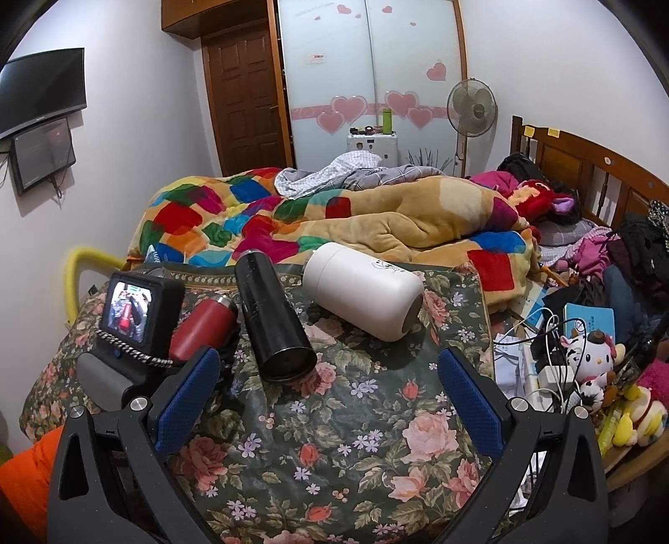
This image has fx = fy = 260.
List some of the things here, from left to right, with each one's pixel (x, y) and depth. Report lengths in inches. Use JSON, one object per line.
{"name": "black device with screen", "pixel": [141, 311], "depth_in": 6.0}
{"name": "red bottle", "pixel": [212, 322], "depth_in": 11.0}
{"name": "black tumbler", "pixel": [282, 350], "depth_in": 9.2}
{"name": "white bottle", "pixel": [383, 299], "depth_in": 10.0}
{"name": "green bottle", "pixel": [386, 112], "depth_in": 58.6}
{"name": "colorful patchwork blanket", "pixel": [443, 221], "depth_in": 23.2}
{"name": "blue book", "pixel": [526, 306], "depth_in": 21.2}

